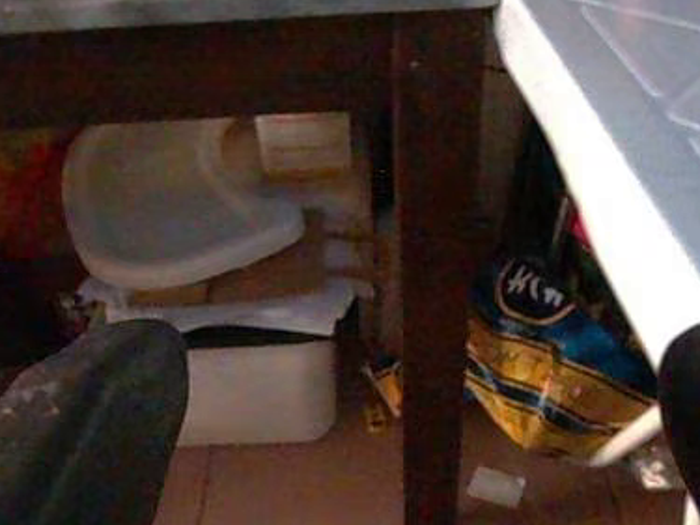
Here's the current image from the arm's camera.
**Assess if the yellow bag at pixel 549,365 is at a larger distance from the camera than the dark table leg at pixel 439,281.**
Yes.

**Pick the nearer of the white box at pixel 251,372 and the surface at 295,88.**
The surface at 295,88.

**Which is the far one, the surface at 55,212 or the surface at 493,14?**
The surface at 55,212.

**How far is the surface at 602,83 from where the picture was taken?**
Roughly 33.2 centimetres.

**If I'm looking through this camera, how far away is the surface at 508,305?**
Roughly 94.0 centimetres.

